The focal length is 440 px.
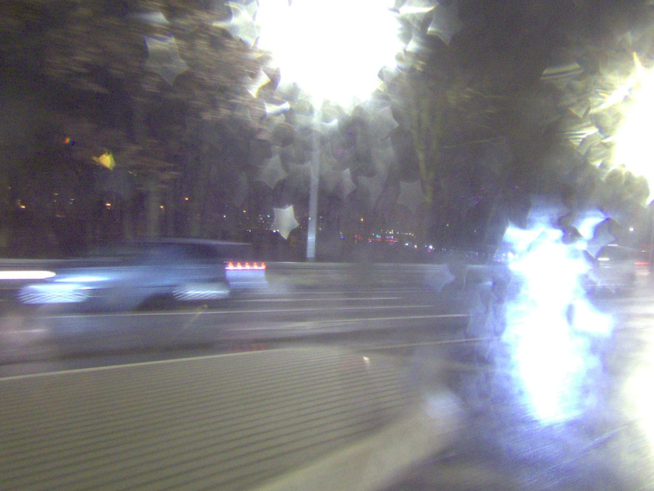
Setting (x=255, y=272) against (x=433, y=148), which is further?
(x=433, y=148)

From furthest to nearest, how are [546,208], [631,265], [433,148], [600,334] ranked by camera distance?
[546,208] → [433,148] → [631,265] → [600,334]

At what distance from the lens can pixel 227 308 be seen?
965 cm

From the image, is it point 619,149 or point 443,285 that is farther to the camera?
point 619,149

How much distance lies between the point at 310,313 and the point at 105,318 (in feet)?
13.7

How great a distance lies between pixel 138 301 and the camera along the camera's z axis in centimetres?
939

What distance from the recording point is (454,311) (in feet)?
29.2

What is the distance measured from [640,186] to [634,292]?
11527mm

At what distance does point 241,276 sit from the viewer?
988cm

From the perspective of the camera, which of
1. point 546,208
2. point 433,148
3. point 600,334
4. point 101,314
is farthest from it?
point 546,208

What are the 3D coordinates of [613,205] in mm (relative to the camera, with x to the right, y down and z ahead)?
(18353, -2439, 26451)

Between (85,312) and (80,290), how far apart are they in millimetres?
784

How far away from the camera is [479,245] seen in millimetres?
20771

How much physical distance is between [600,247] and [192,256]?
12.7 m

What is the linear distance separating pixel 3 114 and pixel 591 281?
18613mm

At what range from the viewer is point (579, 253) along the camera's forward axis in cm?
1373

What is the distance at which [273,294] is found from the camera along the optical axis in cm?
1069

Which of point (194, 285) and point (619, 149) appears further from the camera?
point (619, 149)

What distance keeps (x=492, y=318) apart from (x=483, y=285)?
7.68 m

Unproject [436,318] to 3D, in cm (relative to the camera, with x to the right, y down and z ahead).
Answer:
(205, 130, 799)

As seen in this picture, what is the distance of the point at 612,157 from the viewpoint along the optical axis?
2076 centimetres

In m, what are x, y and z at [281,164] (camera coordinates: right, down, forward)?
(-1.91, -3.33, 18.87)

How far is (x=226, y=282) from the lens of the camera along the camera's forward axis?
981 cm
